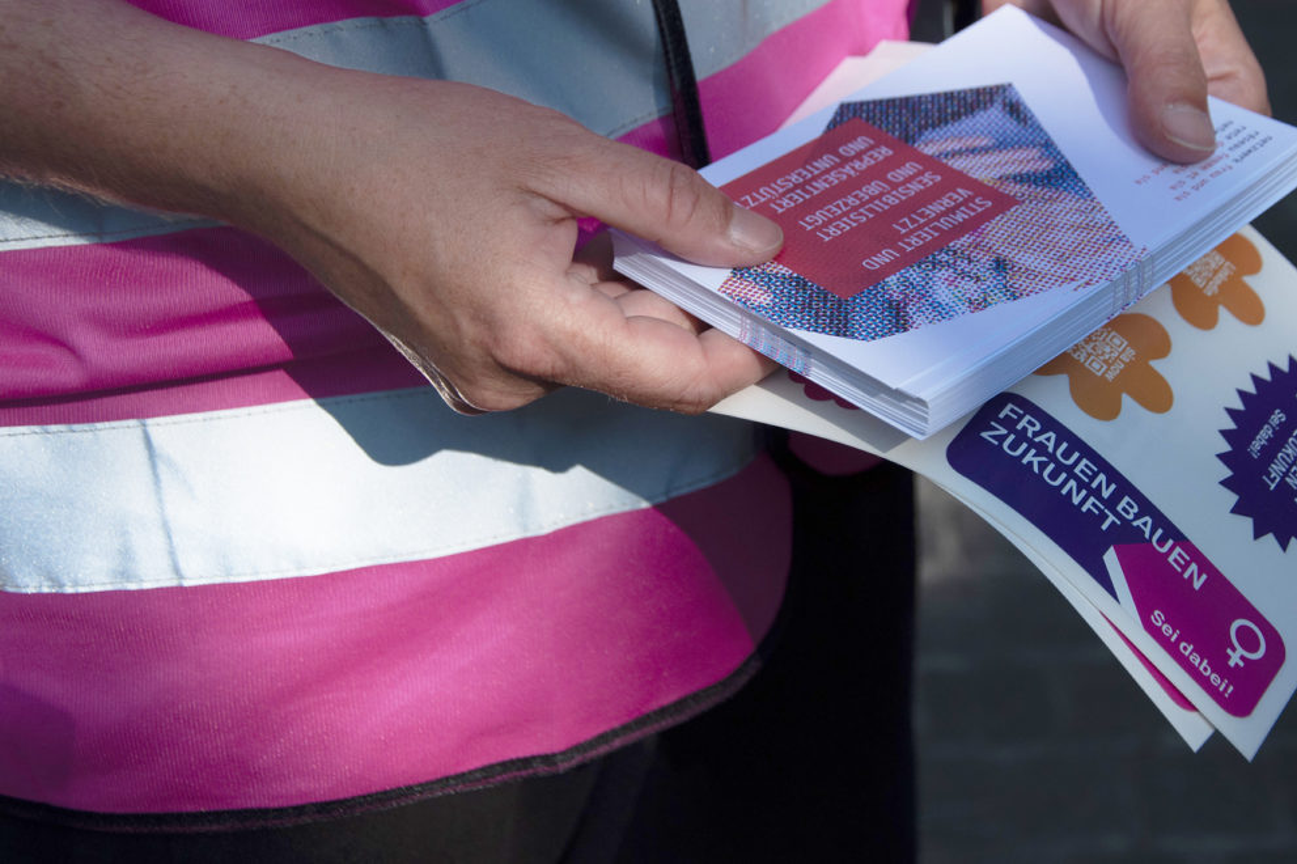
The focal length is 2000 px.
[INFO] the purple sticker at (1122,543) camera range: 57 cm
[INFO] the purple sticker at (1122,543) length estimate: 11 cm
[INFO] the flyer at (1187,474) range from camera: 59 cm
